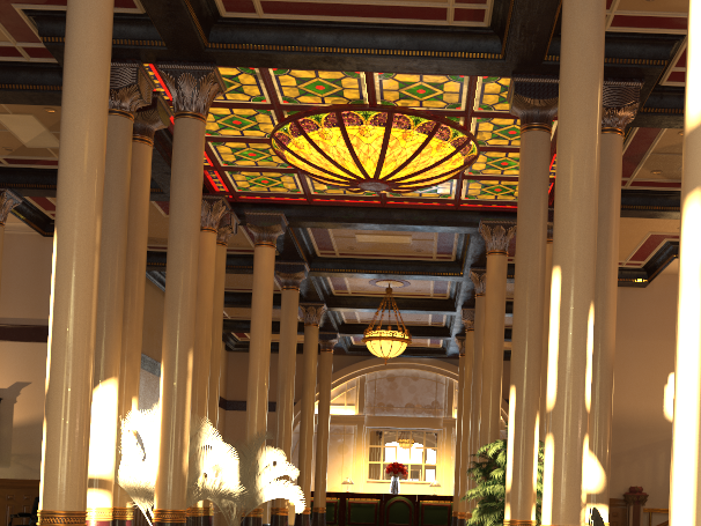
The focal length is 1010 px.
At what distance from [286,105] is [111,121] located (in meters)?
2.55

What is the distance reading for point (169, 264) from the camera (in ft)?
38.6

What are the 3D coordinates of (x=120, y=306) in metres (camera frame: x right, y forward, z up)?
(-2.58, 11.78, -0.52)

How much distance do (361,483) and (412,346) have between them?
477 cm

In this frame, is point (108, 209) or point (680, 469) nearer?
point (680, 469)

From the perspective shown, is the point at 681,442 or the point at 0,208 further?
the point at 0,208

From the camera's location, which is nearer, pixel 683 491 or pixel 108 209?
pixel 683 491

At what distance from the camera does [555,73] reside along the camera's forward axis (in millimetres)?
11722

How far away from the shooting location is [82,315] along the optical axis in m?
8.14

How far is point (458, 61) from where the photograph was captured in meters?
11.6

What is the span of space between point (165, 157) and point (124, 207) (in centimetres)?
347

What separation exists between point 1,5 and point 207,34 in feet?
7.12

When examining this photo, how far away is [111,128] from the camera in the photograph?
12126mm

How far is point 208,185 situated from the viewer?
17.2m

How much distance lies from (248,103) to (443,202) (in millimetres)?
4625

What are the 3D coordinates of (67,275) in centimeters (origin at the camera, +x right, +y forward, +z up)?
(-218, 818, -13)

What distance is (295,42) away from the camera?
11.7 m

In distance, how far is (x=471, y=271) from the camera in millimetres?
20575

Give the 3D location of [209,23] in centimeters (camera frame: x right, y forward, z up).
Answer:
(-150, 1167, 247)

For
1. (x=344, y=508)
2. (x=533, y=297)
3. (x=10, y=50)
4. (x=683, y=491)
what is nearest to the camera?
(x=683, y=491)

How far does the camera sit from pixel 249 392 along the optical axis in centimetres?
1703

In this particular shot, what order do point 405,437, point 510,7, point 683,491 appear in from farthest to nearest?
1. point 405,437
2. point 510,7
3. point 683,491

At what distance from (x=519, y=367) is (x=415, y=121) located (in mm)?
4018
